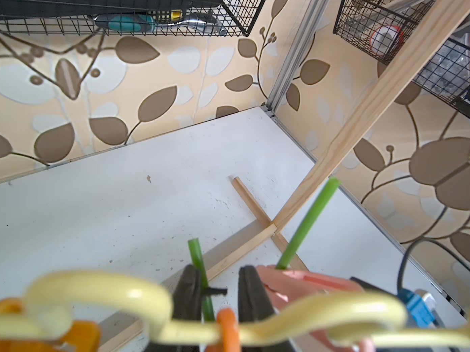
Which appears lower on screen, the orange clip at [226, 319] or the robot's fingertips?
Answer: The orange clip at [226, 319] is lower in the 2D image.
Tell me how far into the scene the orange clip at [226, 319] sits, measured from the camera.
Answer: 65 mm, roughly.
